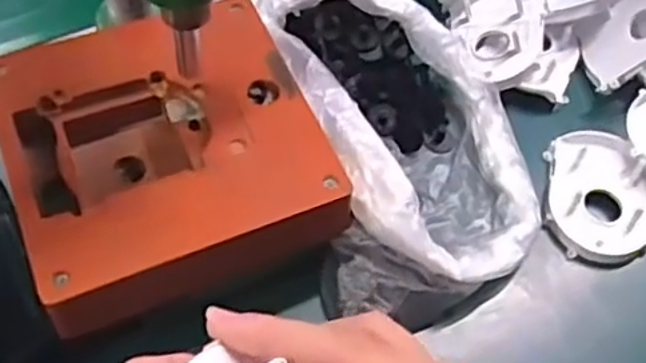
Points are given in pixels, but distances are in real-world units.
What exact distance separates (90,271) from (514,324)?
8.88 inches

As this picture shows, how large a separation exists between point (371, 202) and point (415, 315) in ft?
0.27

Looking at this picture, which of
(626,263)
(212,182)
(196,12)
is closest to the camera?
(196,12)

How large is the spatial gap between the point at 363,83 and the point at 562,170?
5.48 inches

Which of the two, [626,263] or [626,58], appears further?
[626,58]

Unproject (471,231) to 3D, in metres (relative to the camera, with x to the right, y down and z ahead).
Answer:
(0.088, 0.029, 0.459)

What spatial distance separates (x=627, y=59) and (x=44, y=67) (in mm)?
360

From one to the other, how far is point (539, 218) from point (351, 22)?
0.570ft

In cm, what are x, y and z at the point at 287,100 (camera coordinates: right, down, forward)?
(-1.9, -4.4, 42.2)

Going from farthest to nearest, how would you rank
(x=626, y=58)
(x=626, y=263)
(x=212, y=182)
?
(x=626, y=58) → (x=626, y=263) → (x=212, y=182)

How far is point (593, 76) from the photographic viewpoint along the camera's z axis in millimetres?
525

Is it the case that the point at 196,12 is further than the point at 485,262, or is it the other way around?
the point at 485,262

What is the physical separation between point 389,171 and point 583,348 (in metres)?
0.15

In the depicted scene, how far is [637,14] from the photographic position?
20.12 inches

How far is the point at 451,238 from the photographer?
1.489ft

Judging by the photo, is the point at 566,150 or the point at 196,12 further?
the point at 566,150

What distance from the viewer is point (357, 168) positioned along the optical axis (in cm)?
41.8

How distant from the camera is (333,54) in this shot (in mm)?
505

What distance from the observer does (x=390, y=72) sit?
0.52m

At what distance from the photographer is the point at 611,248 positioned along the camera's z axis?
45.1cm

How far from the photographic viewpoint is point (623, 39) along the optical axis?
51.3 centimetres

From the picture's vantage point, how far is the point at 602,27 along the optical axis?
52.7 cm

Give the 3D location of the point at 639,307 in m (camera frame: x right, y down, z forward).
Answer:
(0.182, 0.073, 0.445)
